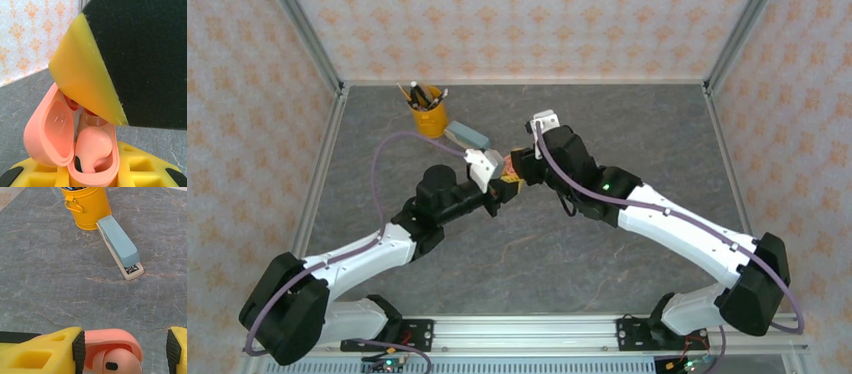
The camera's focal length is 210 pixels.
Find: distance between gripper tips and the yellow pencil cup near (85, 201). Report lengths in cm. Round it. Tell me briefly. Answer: My estimate: 38 cm.
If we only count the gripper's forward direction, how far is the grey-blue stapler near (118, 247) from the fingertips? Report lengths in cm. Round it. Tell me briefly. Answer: Roughly 28 cm ahead of the tips.
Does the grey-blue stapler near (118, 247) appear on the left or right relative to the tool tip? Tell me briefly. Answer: Left, that's it.
